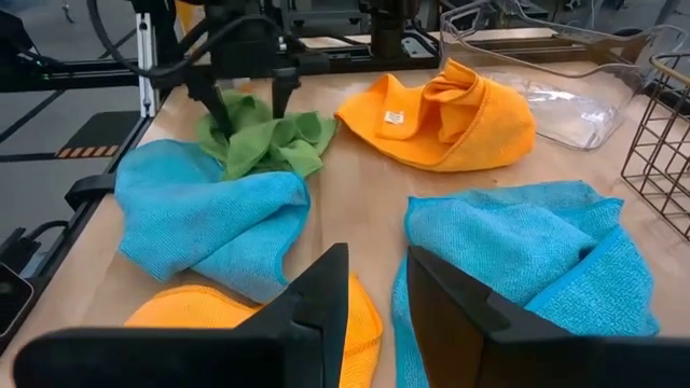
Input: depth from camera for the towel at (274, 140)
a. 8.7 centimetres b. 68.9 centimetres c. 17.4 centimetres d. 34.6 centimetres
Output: d. 34.6 centimetres
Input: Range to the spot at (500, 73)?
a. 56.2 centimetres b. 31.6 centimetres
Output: a. 56.2 centimetres
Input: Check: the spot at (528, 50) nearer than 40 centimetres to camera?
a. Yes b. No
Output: b. No
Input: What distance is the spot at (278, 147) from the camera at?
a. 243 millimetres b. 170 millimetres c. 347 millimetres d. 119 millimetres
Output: c. 347 millimetres
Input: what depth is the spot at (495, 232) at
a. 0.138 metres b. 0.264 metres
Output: b. 0.264 metres
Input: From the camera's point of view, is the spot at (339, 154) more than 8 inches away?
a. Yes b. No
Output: a. Yes
